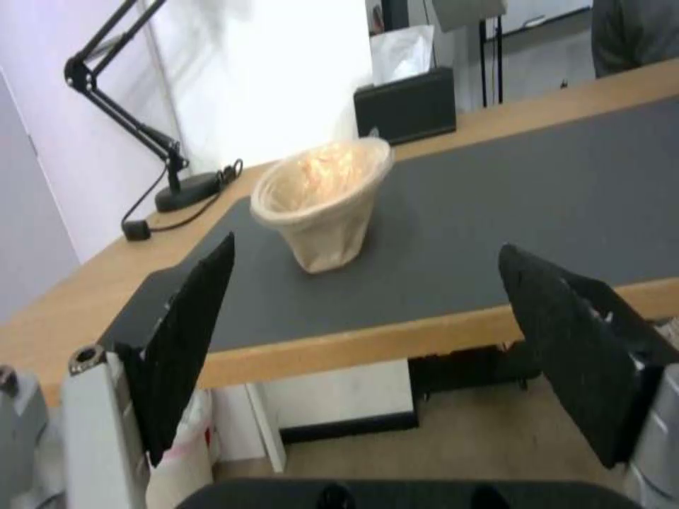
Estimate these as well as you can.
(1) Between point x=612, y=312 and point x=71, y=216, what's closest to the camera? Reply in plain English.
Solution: Point x=612, y=312 sits closer.
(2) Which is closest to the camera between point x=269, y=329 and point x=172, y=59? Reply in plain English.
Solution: Point x=269, y=329 is closer to the camera.
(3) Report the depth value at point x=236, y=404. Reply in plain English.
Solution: 46.2 inches.
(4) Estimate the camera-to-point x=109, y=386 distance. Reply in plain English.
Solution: It's roughly 2.7 inches from the lens.
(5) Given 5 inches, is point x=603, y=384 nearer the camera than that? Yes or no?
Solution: yes
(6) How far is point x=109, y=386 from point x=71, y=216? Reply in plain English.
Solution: They're about 45.7 inches apart.
